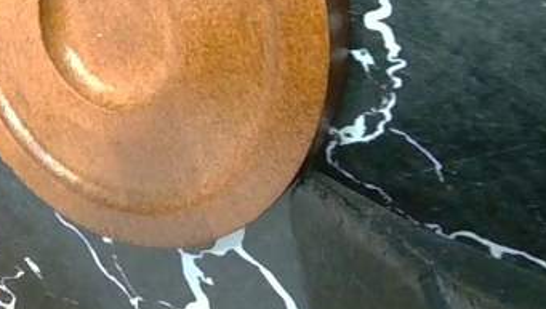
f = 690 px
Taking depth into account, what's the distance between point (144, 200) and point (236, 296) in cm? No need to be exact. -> around 3 centimetres
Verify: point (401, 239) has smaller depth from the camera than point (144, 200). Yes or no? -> yes
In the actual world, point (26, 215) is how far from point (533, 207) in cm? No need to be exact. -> around 14 centimetres
